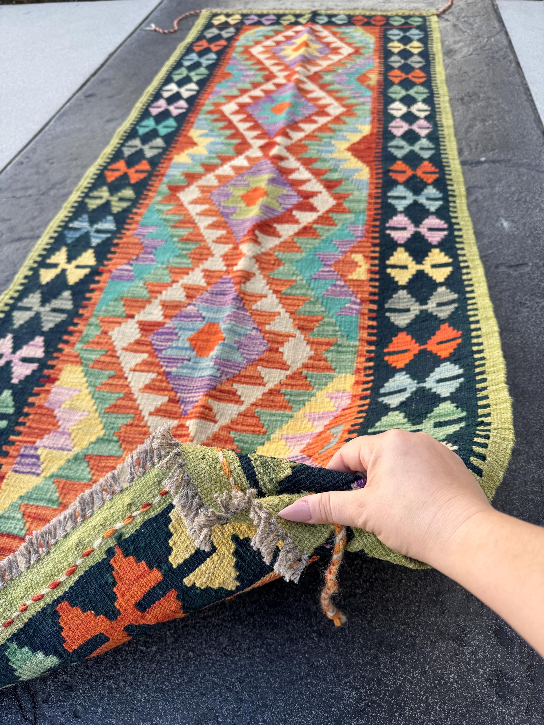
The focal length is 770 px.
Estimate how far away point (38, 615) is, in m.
0.503
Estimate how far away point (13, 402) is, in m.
0.673
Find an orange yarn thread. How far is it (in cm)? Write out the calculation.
Location: (334, 578)
Endpoints: (334, 623), (339, 525)
Apparent size = sqrt((339 - 334)**2 + (623 - 525)**2) = 98 px
Physical size ~ 6.5 cm
Depth = focal length * physical size / apparent size = 770 * 6.5 / 98 = 51.1 cm
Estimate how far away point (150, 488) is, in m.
0.518
